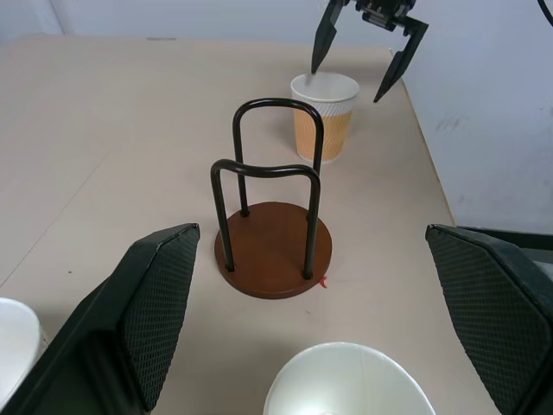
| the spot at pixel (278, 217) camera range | 32 cm |
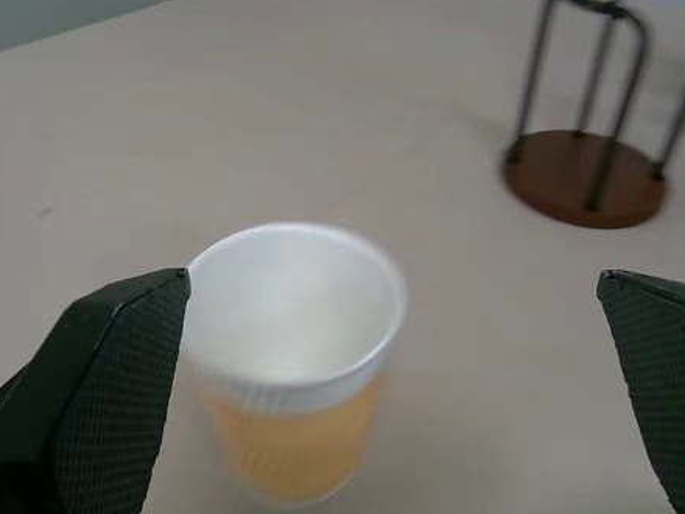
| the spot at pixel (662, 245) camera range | 35 cm |
